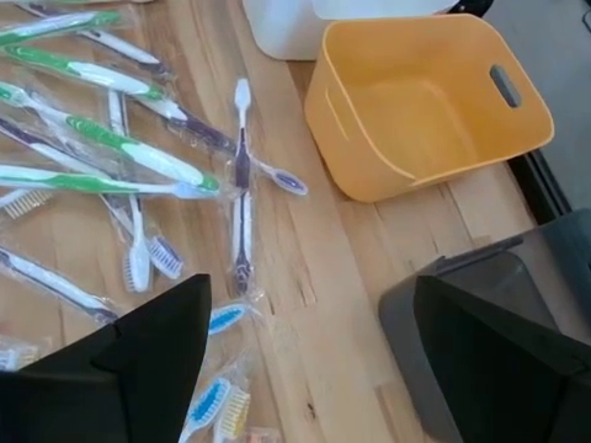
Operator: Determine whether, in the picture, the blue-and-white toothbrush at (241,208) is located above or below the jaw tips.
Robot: The blue-and-white toothbrush at (241,208) appears above the jaw tips in the picture.
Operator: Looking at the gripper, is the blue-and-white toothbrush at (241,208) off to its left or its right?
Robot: Easy: left.
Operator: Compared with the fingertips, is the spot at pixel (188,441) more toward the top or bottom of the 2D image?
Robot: The spot at pixel (188,441) is closer to the bottom edge than the fingertips.
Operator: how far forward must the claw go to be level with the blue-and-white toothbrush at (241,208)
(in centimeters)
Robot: 19.9 centimeters in the pointing direction.
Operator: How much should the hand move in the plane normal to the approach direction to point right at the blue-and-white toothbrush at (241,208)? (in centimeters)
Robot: It's 3.8 centimeters to the left and 4.3 centimeters down in the gripper's frame.
